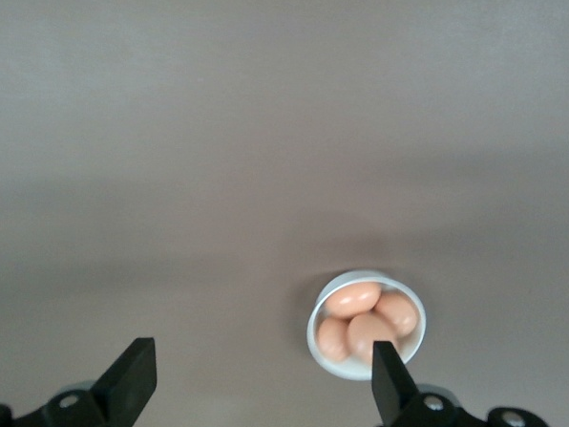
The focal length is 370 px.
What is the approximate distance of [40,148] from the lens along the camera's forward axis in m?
0.364

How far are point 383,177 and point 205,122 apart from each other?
0.601 feet

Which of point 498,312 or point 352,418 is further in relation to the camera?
point 352,418

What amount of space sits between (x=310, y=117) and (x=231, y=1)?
0.123 m

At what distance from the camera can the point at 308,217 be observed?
384 mm

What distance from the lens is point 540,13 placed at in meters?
0.327

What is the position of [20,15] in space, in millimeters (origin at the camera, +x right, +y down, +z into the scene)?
(-234, -176, 330)

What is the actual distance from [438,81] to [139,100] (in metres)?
0.283

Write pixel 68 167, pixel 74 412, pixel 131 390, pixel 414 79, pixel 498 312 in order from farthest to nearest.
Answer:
pixel 498 312 > pixel 68 167 > pixel 414 79 > pixel 131 390 > pixel 74 412

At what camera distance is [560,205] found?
379mm

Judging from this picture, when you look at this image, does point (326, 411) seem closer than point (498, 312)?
No

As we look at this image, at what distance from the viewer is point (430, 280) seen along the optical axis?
1.327 feet

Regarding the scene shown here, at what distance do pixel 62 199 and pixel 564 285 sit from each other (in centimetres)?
55.1

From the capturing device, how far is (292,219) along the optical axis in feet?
1.262

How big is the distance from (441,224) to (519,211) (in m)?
0.083

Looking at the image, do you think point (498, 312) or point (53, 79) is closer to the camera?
point (53, 79)

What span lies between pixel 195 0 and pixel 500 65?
28.7 centimetres

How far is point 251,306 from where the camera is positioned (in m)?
0.414

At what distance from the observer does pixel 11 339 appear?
427 millimetres

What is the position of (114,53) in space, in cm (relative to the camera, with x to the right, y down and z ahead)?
(-15.6, -14.7, 33.9)

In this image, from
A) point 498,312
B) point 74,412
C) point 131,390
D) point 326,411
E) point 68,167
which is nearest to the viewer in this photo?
point 74,412

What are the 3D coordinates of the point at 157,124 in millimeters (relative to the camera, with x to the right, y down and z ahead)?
(-123, -86, 357)

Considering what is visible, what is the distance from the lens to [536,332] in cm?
42.3
